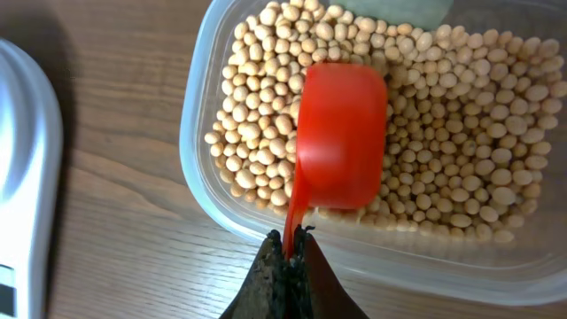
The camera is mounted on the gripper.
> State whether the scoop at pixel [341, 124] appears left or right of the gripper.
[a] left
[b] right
b
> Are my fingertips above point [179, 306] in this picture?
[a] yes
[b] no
a
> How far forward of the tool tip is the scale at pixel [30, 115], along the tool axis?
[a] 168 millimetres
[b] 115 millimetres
b
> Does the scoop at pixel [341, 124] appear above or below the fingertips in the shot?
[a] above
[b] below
a
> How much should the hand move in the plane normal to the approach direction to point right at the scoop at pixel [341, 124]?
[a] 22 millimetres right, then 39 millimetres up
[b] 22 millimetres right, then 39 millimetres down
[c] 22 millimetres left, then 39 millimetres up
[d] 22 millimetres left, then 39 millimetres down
a
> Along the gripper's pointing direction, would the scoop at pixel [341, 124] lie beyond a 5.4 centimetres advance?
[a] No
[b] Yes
a
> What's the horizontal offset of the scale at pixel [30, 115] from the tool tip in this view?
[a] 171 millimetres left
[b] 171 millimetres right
a
